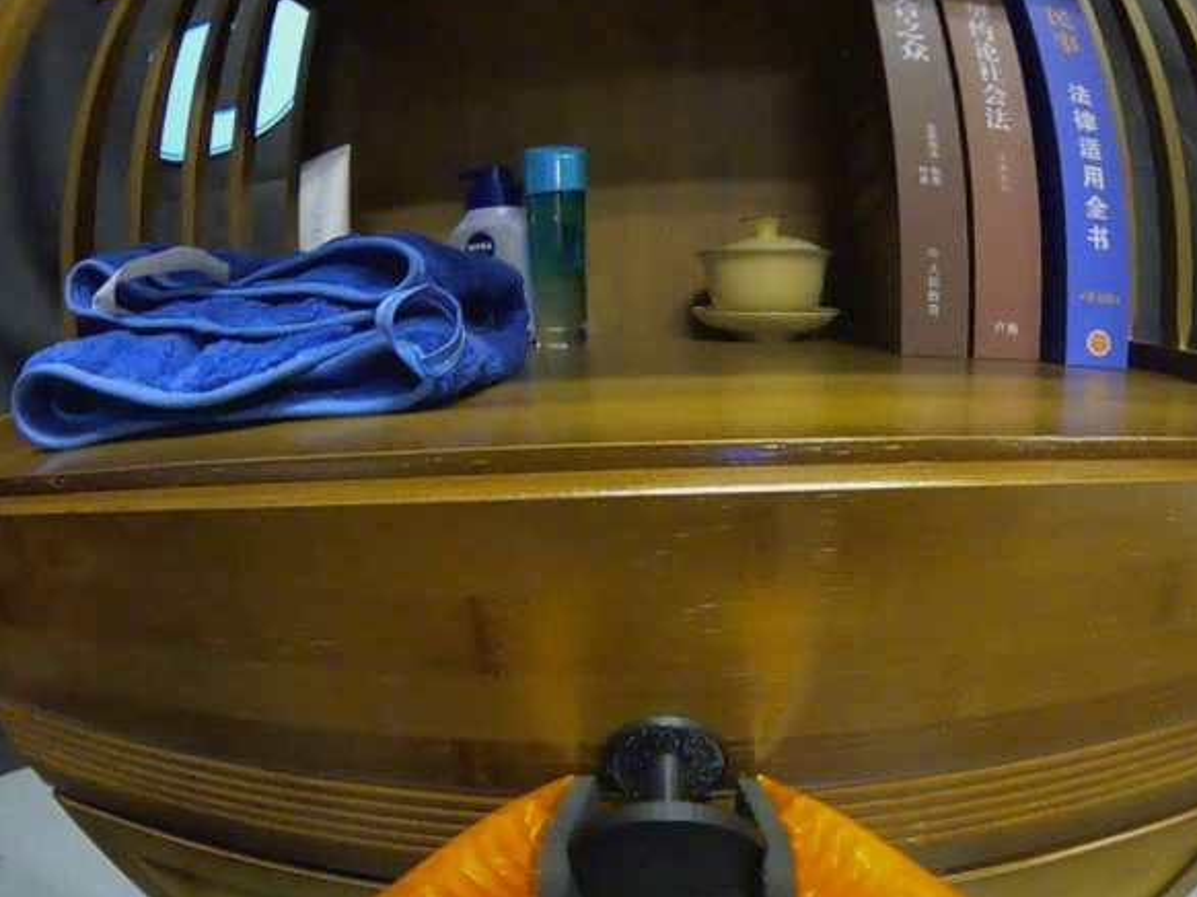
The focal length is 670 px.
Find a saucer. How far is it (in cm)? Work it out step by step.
Position in the image: (751, 321)
Edge pixels: (702, 322), (825, 324)
Size in pixels = √((825 - 702)² + (324 - 322)²) = 123 px
Real size ≈ 7.1 cm
Distance from the camera = focal length × real size / size in pixels = 670 × 7.1 / 123 = 38.7 cm
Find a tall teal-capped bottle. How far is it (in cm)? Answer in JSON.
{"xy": [550, 163], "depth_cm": 33.5}
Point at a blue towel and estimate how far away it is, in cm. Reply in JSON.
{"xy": [186, 359], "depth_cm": 16.9}
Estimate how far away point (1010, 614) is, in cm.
13.2
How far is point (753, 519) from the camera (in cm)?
12.4
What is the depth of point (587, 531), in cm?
12.5
